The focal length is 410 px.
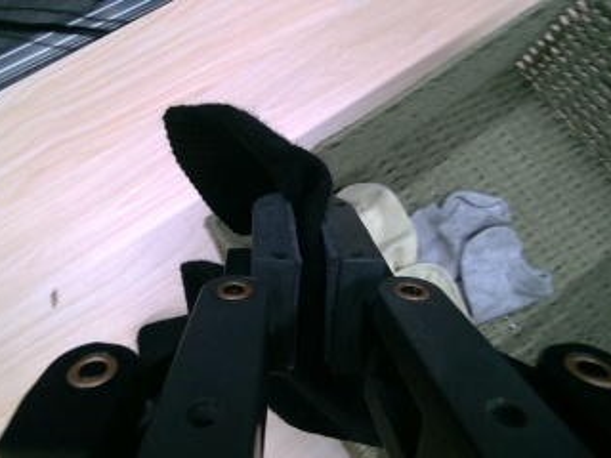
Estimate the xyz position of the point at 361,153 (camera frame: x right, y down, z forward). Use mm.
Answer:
(49, -67, 370)

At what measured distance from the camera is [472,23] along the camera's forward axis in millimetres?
494

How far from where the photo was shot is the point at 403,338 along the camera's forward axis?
0.07 metres

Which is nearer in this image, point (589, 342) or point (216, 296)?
point (216, 296)

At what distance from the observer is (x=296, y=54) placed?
0.45 m

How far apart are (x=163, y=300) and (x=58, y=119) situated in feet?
0.71

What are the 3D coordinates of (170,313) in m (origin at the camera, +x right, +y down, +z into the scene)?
(-0.123, 0.077, 0.366)

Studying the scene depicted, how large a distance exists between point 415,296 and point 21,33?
1.48 meters

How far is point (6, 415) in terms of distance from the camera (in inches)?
12.90

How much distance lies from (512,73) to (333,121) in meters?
0.21

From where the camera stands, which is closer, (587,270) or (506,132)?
(587,270)

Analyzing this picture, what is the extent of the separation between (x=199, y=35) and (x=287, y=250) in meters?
0.43

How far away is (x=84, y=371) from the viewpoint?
60mm

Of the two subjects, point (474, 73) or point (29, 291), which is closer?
point (29, 291)

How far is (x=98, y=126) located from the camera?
0.40 metres

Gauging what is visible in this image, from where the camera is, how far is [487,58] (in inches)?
14.90

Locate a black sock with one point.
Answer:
(249, 161)

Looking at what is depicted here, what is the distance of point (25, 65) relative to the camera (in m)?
1.11
